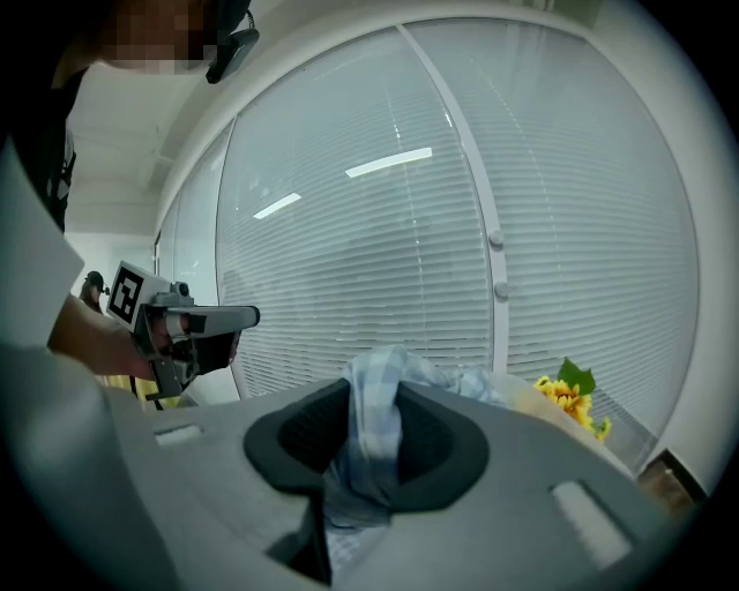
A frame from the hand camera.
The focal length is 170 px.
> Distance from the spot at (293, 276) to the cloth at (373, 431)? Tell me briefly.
I'd say 52.3 cm.
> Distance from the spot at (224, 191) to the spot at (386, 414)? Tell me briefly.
I'd say 116.8 cm.
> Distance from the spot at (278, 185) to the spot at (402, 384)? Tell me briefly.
I'd say 72.1 cm.
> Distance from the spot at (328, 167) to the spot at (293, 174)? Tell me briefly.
I'd say 14.6 cm.
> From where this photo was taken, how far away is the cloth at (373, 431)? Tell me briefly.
Roughly 8.4 cm from the viewpoint.
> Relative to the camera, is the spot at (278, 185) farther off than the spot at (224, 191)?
No.
